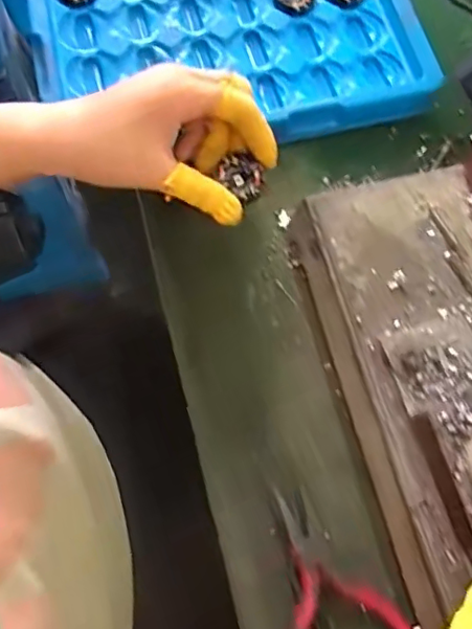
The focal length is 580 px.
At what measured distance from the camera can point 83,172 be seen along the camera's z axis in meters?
0.324

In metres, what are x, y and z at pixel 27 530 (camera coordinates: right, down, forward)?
(-0.094, 0.093, 0.280)

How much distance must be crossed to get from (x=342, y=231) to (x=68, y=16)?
10.01 inches

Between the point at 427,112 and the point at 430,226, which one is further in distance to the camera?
the point at 427,112

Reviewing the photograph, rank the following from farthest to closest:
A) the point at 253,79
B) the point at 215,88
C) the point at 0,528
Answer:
1. the point at 253,79
2. the point at 215,88
3. the point at 0,528

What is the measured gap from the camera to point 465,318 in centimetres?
33.8

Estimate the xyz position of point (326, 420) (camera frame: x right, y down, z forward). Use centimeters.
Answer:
(5.1, 5.7, 36.5)

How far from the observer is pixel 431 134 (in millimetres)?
415

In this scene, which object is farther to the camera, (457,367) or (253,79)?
(253,79)

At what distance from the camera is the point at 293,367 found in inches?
14.61

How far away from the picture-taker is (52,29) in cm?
37.5

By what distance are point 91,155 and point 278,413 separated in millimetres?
187

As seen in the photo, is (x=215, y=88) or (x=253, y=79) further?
(x=253, y=79)

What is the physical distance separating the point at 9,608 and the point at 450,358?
0.766 ft

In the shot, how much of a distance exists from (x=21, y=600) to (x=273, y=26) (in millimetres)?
376

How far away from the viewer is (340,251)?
1.098 feet

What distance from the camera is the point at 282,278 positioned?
37.9 cm

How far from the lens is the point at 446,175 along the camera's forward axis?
1.176 feet

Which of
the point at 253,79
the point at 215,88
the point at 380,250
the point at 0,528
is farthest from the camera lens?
the point at 253,79

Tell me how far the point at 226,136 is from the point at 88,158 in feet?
0.284

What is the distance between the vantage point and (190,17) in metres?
0.396

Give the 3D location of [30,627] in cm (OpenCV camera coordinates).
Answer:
(-8.8, 12.8, 27.3)
